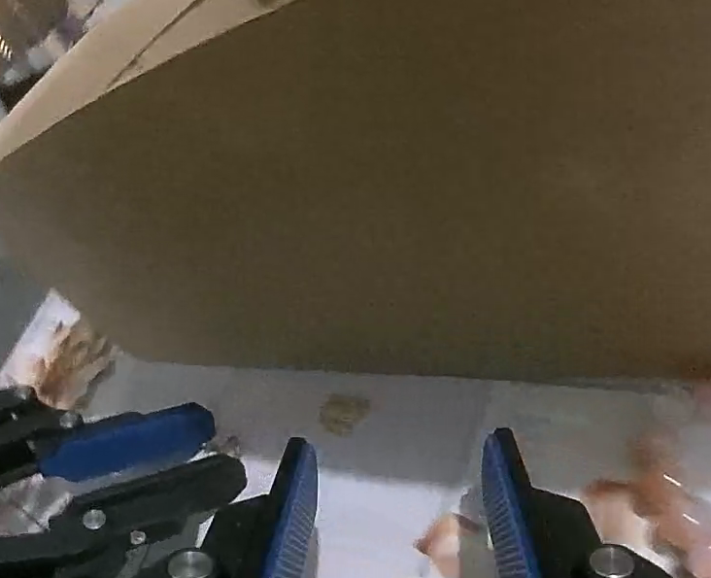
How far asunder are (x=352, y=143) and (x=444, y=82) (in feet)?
0.071

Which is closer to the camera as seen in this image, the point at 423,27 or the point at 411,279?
the point at 423,27

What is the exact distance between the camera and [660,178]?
78mm

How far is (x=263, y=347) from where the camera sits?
7.26 inches

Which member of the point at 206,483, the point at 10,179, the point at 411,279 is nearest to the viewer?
the point at 411,279

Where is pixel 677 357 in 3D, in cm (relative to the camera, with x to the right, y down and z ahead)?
(6.9, 1.5, 11.4)

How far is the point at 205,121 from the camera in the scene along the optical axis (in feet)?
0.334

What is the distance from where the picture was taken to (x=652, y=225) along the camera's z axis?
87mm

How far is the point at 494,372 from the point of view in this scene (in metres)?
0.148

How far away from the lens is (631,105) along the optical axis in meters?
0.070

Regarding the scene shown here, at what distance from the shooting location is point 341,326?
155 millimetres

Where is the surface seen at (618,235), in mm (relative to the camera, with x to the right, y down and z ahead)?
(43, -9, 92)

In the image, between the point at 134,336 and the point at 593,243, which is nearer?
the point at 593,243

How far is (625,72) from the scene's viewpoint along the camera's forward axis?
2.62 inches

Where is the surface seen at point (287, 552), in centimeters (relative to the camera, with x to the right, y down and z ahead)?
(-1.2, 4.2, 9.0)

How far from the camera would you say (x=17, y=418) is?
0.183 metres

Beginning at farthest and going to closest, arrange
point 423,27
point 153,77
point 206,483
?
point 206,483, point 153,77, point 423,27

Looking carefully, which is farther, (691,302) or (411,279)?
(411,279)

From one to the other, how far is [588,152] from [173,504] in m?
0.147

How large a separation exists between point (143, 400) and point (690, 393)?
7.78 inches

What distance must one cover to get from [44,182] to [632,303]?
0.143m

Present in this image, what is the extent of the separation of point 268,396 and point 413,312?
0.077m

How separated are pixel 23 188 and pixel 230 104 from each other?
3.49 inches
